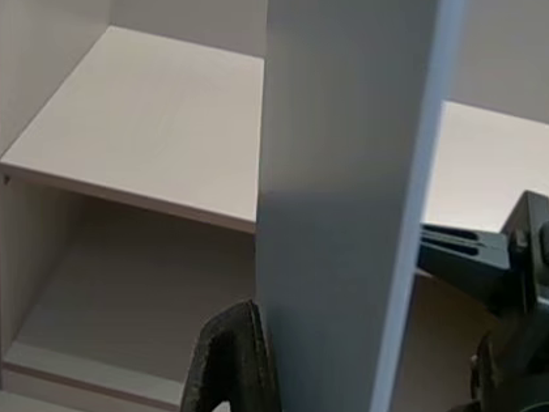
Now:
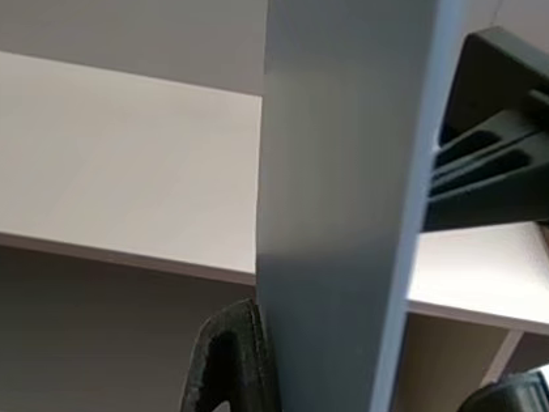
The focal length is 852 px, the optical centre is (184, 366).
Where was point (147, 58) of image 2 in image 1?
[263, 41]
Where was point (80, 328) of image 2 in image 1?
[179, 295]
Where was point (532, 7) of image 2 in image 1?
out of view
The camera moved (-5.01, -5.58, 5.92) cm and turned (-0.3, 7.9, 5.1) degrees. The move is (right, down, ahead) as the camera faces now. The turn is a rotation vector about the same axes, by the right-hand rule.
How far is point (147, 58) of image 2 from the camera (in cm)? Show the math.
Same point in image 1: (263, 41)
Lens distortion: small
Corrected for the turn = (263, 41) rotated by (0.3, -7.9, -5.1) degrees = (116, 36)
Disparity in x = 116 - 147 = -31 px
Pixels from centre = 116 - 184 = -68 px
Depth = (focal length · move right - pixels from centre · move ahead) / disparity = (852 · (-5.01) - (-68) · 5.92) / (-31) = (-4268.52 - (-402.56)) / (-31) = -3865.96 / (-31) = 124.7 cm
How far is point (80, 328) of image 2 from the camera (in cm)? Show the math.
Same point in image 1: (179, 295)
Lens distortion: small
Corrected for the turn = (179, 295) rotated by (0.3, -7.9, -5.1) degrees = (54, 296)
Disparity in y = 296 - 328 = -32 px
Pixels from centre = 296 - 366 = -70 px
Depth = (focal length · move down - pixels from centre · move ahead) / disparity = (852 · (-5.58) - (-70) · 5.92) / (-32) = (-4754.16 - (-414.4)) / (-32) = -4339.76 / (-32) = 135.6 cm
